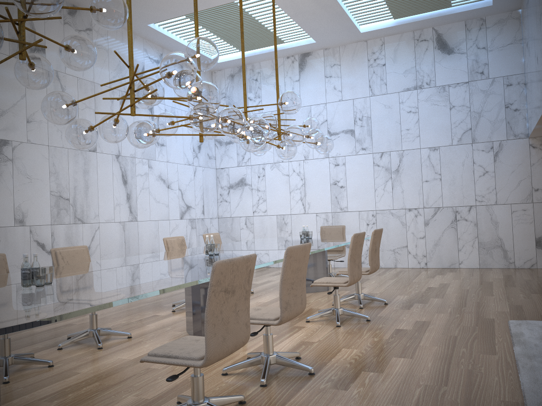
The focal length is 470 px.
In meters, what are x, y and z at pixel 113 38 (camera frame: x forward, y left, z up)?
(8.83, 2.97, 3.09)

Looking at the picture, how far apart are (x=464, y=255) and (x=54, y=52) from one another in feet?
27.5

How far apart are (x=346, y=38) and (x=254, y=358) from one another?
27.0 feet

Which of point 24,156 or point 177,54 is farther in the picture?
point 24,156

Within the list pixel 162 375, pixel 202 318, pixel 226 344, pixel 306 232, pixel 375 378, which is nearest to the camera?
pixel 226 344

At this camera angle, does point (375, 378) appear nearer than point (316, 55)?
Yes

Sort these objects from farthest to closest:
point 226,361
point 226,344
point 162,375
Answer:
point 226,361 → point 162,375 → point 226,344

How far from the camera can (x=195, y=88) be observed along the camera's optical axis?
3823 mm

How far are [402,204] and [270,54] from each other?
4.58 metres

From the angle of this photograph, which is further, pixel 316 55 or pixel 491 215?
pixel 316 55

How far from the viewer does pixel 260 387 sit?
3.36 meters

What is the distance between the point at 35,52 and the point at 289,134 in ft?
14.3

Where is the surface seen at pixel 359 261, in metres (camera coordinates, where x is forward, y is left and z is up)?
(5.36, -1.01, -0.67)

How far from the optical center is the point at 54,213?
7432 millimetres

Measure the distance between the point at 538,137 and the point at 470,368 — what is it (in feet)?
22.7

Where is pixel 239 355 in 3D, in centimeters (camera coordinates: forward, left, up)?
(416, 28, -135)

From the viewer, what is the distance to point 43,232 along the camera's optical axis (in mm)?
7228

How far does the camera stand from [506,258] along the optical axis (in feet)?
30.0

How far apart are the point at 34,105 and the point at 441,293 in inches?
265

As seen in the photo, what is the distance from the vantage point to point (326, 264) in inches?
294

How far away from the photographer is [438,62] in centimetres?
969

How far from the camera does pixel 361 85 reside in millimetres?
10369

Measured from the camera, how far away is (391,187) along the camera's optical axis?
10.1 metres
